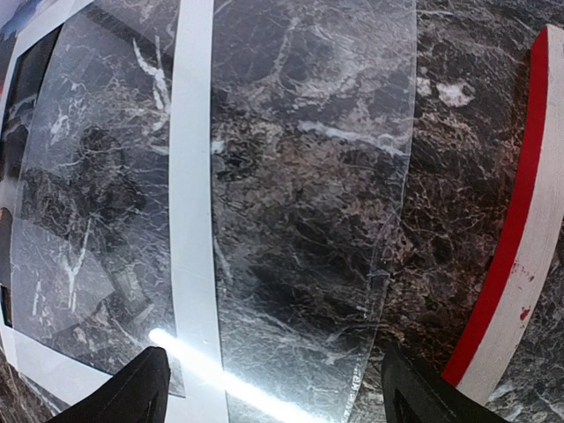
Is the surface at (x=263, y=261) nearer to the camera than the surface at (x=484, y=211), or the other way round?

The surface at (x=484, y=211)

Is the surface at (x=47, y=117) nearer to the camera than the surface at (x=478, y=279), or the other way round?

The surface at (x=478, y=279)

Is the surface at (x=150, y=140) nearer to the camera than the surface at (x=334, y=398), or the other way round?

The surface at (x=334, y=398)

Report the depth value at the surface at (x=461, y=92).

10.2cm

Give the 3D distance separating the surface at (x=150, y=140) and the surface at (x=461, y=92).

15.5cm

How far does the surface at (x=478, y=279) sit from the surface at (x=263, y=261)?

8.9cm

